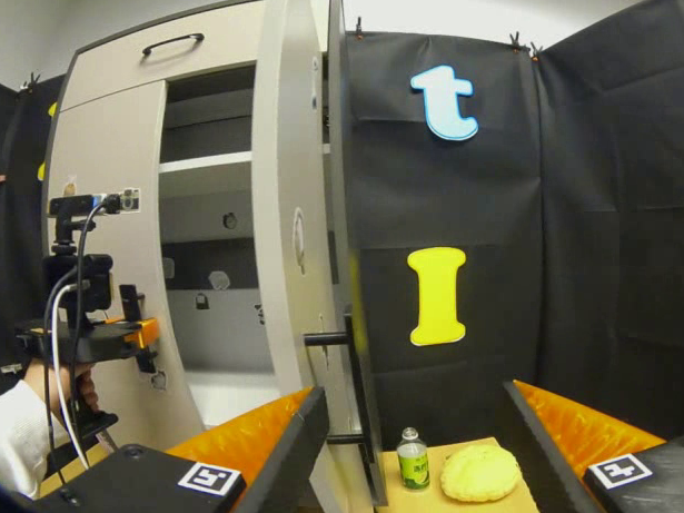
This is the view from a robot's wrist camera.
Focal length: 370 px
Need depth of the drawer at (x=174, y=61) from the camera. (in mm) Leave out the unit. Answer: 403
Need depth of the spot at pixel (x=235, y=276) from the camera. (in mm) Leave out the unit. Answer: 709
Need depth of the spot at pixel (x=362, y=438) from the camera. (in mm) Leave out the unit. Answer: 232
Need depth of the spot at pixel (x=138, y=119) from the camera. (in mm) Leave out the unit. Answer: 408
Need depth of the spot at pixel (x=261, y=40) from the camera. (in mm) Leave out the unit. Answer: 179
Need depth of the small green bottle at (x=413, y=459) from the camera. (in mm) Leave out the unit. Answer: 605
